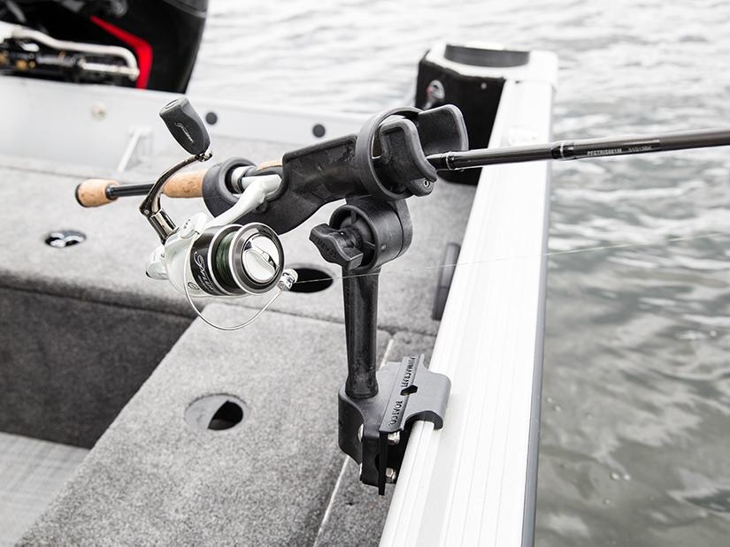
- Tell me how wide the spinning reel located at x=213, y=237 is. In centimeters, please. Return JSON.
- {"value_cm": 11.4}
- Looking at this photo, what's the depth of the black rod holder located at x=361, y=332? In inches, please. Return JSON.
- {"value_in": 39.2}
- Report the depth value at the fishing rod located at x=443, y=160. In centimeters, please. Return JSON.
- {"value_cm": 87.8}
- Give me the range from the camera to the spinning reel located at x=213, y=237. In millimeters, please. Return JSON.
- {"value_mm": 890}
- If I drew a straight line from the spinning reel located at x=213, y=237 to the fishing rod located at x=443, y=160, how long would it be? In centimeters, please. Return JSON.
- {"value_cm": 18.1}
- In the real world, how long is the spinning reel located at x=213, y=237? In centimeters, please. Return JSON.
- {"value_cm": 17.6}
